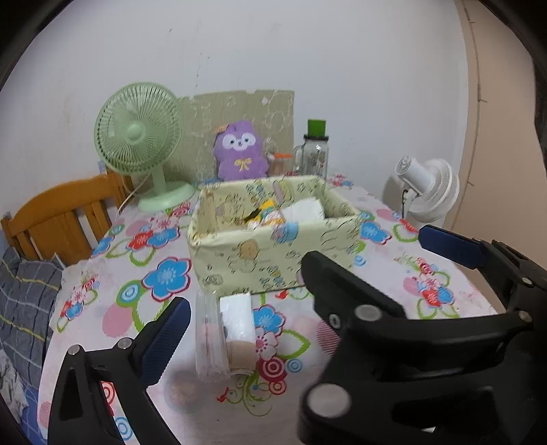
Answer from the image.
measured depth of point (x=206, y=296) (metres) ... 0.225
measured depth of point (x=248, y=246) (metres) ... 0.207
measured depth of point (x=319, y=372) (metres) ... 0.176
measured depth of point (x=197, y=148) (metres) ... 0.585
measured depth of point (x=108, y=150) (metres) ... 0.324
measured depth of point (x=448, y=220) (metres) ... 1.002
